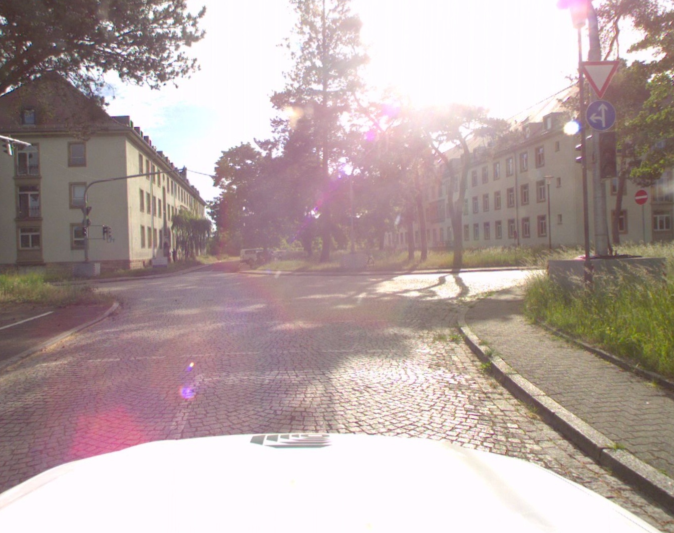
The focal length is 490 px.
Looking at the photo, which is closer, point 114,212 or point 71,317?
point 71,317

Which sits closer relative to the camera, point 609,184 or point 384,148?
point 384,148

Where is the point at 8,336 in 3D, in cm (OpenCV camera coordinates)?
(-629, 133, 864)

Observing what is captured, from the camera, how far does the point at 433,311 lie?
1197 cm

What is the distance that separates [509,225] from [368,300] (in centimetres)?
4819

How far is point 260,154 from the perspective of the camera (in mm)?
51556

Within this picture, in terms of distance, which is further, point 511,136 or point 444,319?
point 511,136

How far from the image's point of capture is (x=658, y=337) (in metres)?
5.99

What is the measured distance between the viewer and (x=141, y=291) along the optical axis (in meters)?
19.0

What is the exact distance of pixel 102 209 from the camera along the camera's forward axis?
129 ft

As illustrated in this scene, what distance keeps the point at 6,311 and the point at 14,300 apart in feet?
4.69

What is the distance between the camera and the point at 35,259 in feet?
126

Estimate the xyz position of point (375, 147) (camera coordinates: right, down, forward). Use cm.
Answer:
(189, -626, 2605)

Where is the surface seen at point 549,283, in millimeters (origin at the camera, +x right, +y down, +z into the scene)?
(4254, 327, 10521)

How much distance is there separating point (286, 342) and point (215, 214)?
43694mm

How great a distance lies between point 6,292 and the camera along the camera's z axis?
597 inches

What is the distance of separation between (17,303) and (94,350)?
7.80 m

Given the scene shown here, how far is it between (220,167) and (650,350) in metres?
48.0

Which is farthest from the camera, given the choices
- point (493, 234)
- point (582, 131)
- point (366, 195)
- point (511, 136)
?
point (493, 234)

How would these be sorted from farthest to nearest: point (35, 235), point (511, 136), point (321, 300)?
point (35, 235) → point (511, 136) → point (321, 300)

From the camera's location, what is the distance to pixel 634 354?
6055 mm

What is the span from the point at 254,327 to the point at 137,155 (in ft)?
131

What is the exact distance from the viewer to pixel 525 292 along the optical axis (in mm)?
10677
